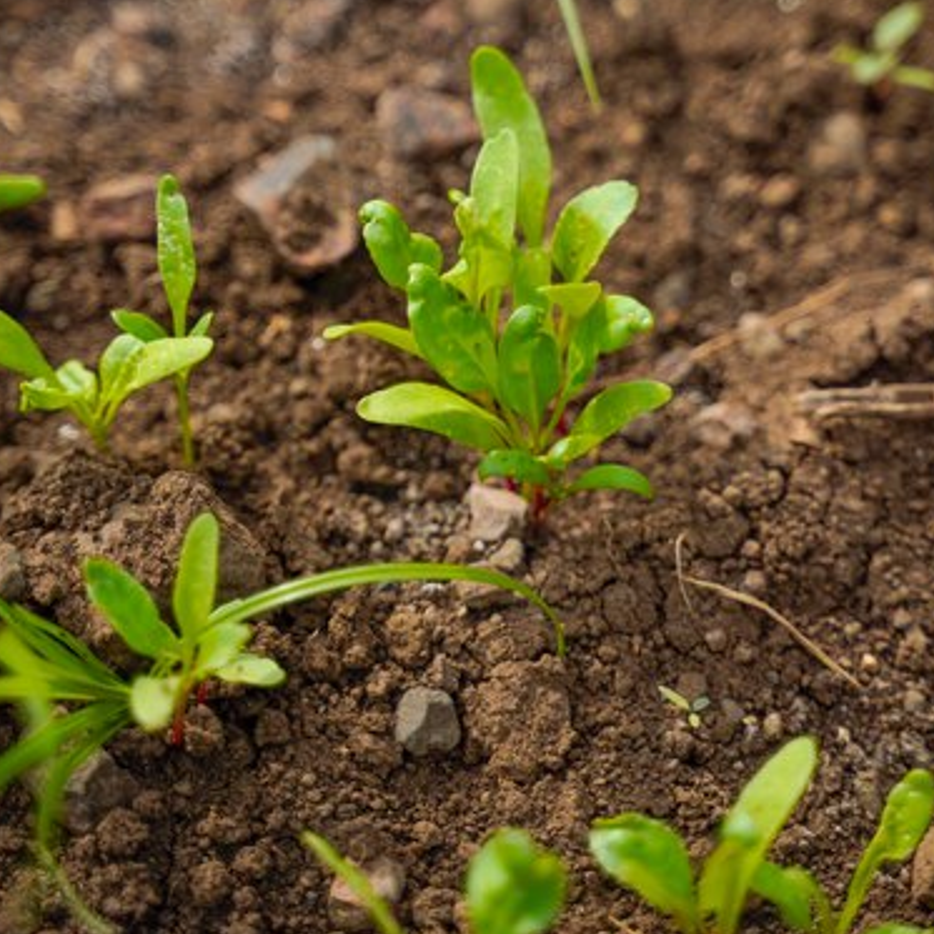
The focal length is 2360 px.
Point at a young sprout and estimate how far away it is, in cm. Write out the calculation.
Position in the image: (514, 311)
Edge pixels: (479, 51), (539, 512)
Apparent span = √((539 - 479)² + (512 - 51)²) = 465 px
Physical span ≈ 7.4 cm
Depth = focal length × physical span / apparent span = 2360 × 7.4 / 465 = 37.6 cm
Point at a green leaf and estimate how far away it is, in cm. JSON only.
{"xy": [752, 835], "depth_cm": 32.5}
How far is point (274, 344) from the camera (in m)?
0.417
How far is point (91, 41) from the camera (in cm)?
47.0
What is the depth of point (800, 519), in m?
0.398
